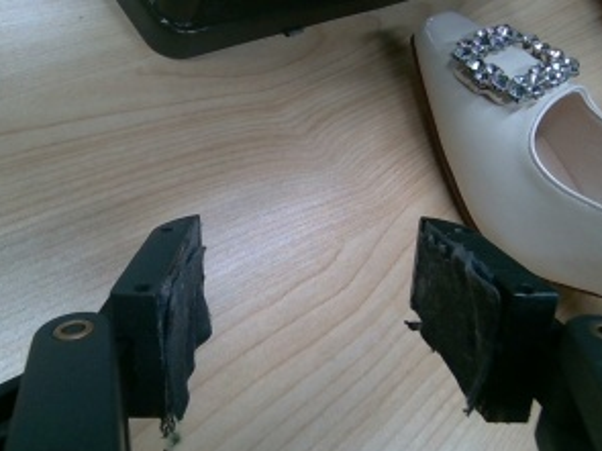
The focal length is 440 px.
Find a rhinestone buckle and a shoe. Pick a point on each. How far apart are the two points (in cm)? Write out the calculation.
Rhinestone buckle: pixel (519, 88), depth ≈ 17.9 cm
Shoe: pixel (572, 192), depth ≈ 16.4 cm
Difference across the image ≈ 4.5 cm
Depth difference = 17.9 - 16.4 = 1.5 cm
Total distance = sqrt(difference across the image^2 + depth difference^2) = sqrt(4.5^2 + 1.5^2) = 4.7 cm
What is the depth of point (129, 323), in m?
0.07
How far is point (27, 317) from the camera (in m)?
0.12
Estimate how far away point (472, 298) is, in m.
0.08
